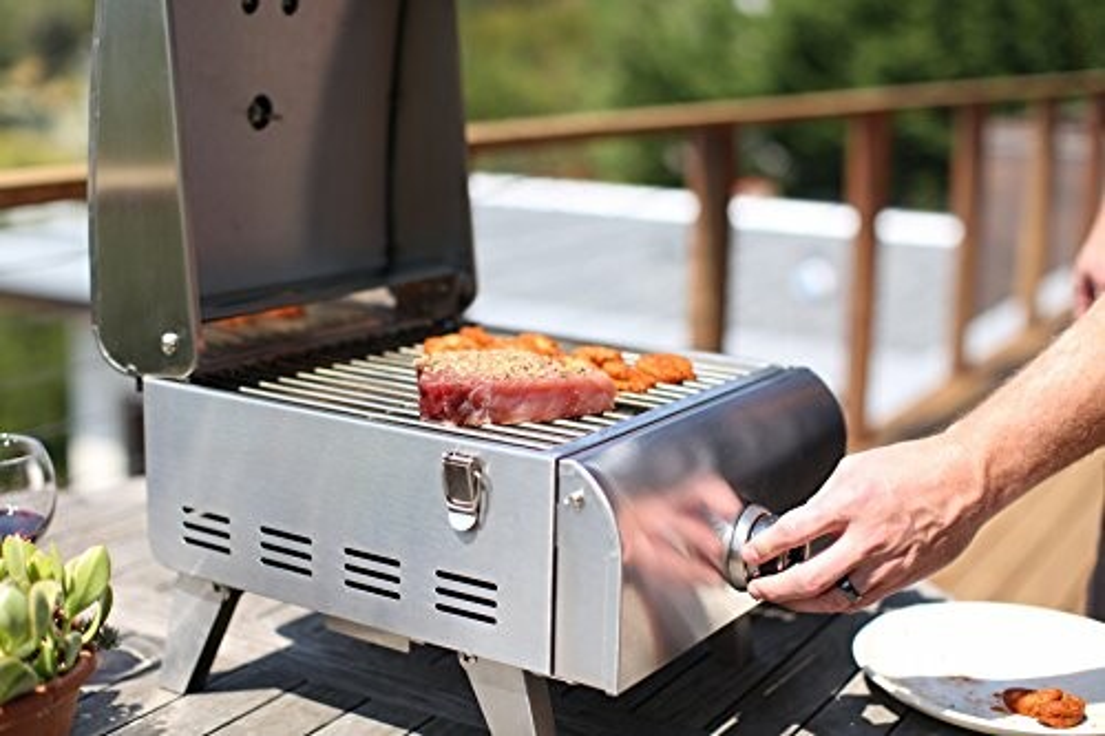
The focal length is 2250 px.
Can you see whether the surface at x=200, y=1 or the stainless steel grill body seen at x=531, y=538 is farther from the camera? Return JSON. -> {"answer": "surface at x=200, y=1"}
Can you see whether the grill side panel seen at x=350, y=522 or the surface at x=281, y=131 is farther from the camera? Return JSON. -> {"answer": "surface at x=281, y=131"}
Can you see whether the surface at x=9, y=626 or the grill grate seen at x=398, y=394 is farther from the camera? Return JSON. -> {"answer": "grill grate seen at x=398, y=394"}
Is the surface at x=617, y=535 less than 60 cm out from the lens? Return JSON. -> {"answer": false}
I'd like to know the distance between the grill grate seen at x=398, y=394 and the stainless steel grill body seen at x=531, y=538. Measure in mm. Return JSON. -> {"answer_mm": 228}
